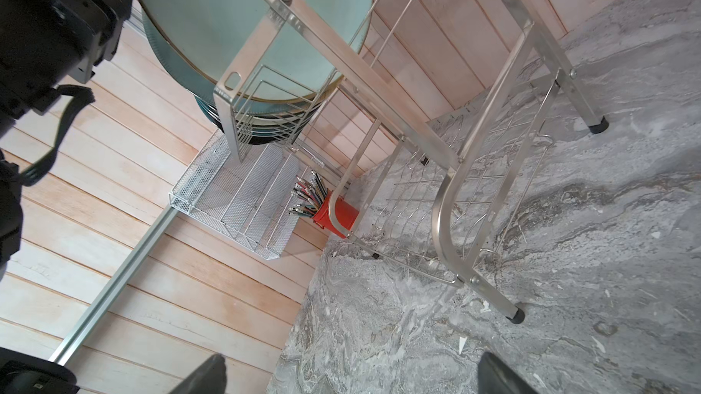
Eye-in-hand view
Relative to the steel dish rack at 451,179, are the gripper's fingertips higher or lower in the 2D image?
lower

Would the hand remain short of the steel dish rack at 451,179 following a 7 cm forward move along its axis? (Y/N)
Y

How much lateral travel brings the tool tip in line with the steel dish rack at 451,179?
0.091 m right

